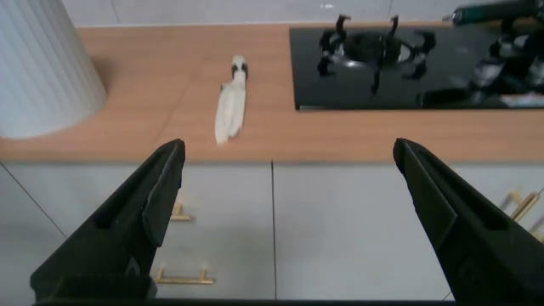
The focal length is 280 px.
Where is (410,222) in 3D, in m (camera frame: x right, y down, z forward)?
(0.252, 0.126, 0.499)

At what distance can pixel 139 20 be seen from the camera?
2.695 ft

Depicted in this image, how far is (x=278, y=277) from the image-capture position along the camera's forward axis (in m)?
0.664

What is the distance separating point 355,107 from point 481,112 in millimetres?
191

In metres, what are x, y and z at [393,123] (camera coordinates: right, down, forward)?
(0.176, -0.041, 0.400)

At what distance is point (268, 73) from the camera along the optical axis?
1.711 ft

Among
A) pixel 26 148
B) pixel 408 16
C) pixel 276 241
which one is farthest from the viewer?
pixel 408 16

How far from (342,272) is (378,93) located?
42.5cm

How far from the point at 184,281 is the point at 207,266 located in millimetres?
83

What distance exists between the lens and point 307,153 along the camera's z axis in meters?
0.359

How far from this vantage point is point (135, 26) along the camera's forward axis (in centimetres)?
76.3

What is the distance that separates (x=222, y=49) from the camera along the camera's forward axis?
62.2 centimetres

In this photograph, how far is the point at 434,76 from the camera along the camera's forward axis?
504mm

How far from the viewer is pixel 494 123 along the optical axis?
40.1cm

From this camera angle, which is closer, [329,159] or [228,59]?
[329,159]

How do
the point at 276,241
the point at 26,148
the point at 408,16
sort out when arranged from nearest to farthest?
the point at 26,148
the point at 276,241
the point at 408,16

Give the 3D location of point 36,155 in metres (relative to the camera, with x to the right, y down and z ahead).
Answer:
(-0.305, 0.005, 0.359)

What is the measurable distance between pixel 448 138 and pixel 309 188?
20.3 centimetres

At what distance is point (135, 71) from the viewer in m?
0.536

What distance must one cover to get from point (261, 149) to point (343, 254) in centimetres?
35.8

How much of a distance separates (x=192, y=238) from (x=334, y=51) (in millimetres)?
472

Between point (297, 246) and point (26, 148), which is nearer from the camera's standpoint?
point (26, 148)
